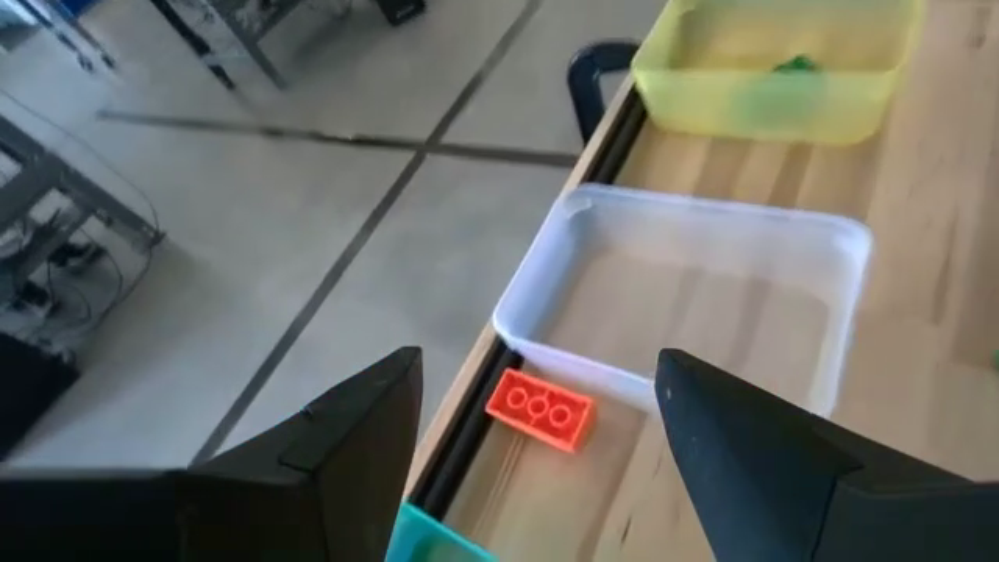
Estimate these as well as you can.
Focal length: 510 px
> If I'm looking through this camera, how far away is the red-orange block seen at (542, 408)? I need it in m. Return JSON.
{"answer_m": 0.332}
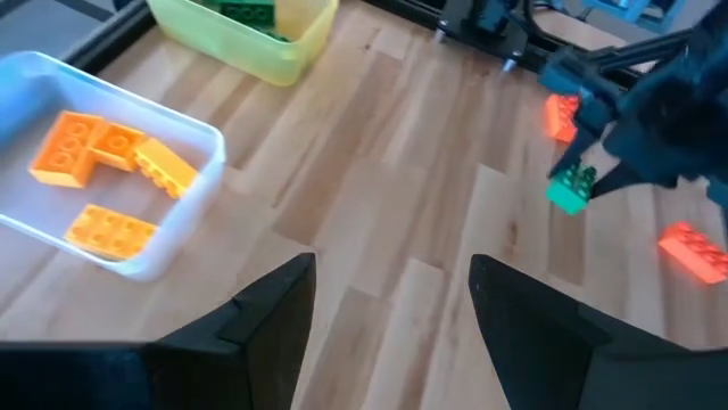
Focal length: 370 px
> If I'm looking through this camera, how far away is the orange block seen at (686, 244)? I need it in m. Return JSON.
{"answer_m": 0.396}
